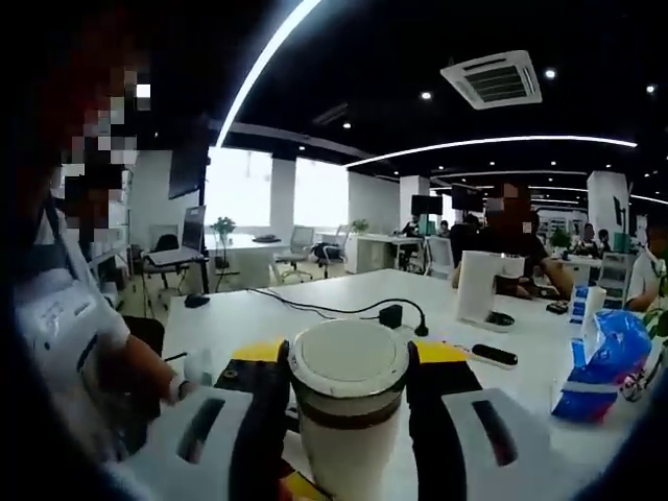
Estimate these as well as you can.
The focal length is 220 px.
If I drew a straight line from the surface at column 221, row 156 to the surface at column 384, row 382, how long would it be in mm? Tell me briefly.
I'd say 5237 millimetres.

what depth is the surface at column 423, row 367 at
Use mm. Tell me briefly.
Approximately 76 millimetres.

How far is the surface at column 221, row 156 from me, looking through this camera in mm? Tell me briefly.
Roughly 4057 millimetres from the viewpoint.

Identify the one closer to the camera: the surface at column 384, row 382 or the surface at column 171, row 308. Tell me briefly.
The closer one is the surface at column 384, row 382.

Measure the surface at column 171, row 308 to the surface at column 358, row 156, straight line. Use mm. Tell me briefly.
Around 5399 millimetres, point to point.

